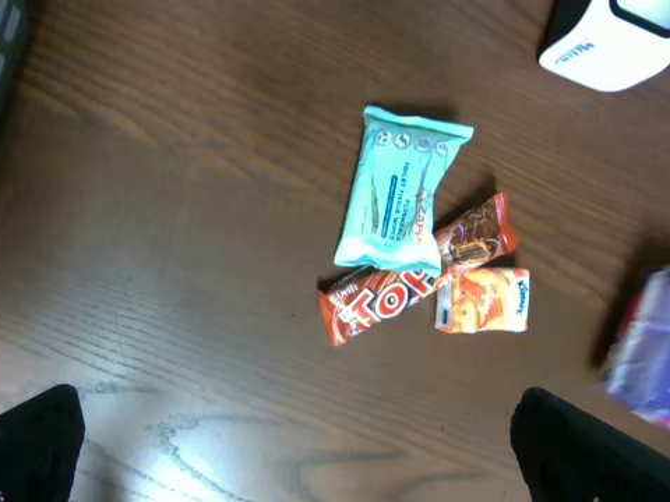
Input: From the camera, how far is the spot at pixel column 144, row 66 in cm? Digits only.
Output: 33.2
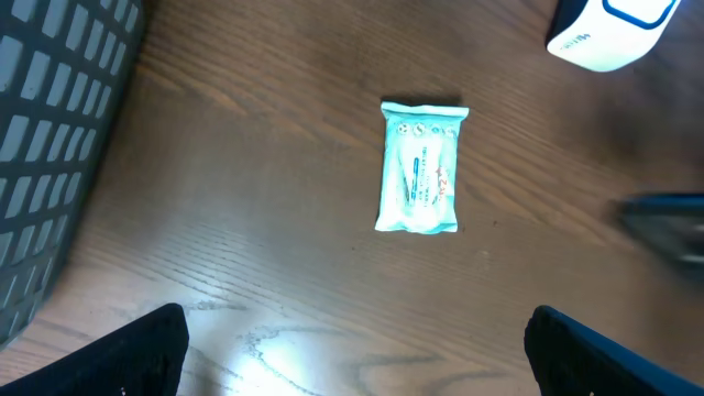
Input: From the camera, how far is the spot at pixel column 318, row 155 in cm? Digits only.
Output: 36.5
